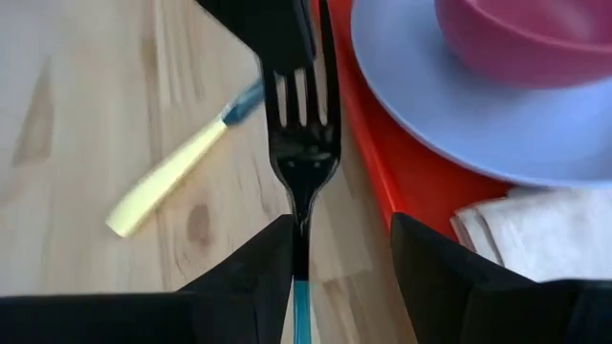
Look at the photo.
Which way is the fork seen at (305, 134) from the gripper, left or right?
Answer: left
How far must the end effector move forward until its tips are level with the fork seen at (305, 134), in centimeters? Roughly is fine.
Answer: 1
